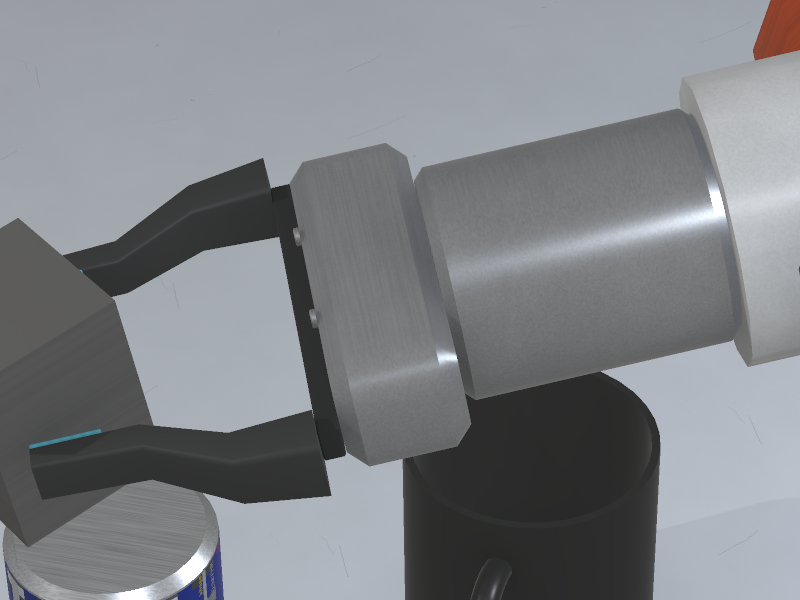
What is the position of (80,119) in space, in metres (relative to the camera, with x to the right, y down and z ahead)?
(-0.148, -0.083, 1.447)

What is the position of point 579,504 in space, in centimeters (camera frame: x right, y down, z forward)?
(6.7, 7.7, 117.6)

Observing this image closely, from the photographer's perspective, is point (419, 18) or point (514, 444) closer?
point (514, 444)

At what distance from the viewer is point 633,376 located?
4.260 ft

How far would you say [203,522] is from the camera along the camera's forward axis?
3.514ft

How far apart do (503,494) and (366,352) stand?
15.38 inches

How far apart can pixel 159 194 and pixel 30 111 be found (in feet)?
0.300

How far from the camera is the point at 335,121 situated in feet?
4.735

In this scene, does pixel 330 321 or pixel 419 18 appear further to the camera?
pixel 419 18

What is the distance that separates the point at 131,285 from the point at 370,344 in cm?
9.6

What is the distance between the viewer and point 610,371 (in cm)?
130.1

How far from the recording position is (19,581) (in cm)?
105.5

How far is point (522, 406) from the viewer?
115.2 centimetres

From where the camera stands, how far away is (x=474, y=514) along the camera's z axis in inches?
42.38

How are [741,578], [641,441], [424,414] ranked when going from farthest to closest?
[741,578] → [641,441] → [424,414]

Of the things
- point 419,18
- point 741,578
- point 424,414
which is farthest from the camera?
point 419,18

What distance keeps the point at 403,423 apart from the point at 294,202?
8.4cm

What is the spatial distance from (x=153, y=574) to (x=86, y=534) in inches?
1.23

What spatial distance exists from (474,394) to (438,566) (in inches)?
11.16

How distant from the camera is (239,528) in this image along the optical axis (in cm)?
123.0

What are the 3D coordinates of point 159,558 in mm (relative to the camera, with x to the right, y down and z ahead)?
(-81, 87, 1058)

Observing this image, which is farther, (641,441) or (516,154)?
(641,441)

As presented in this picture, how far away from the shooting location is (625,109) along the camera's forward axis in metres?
1.448
